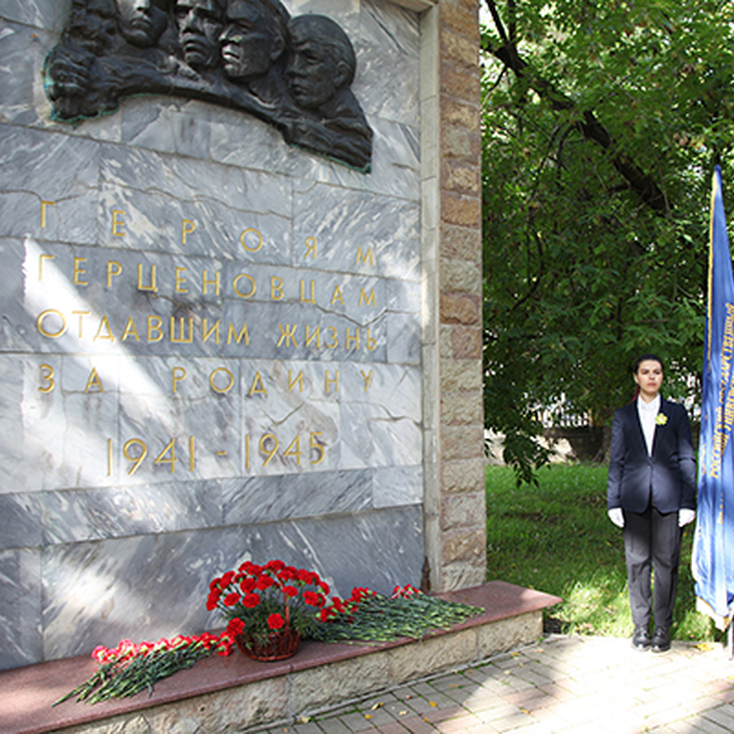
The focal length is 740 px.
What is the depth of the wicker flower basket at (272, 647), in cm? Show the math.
Edges: (238, 649), (301, 640)
True span ≈ 30.4 cm
Span in pixels = √((301 − 238)² + (649 − 640)²) = 64 px
Distance = focal length × true span / span in pixels = 740 × 30.4 / 64 = 351.5 cm
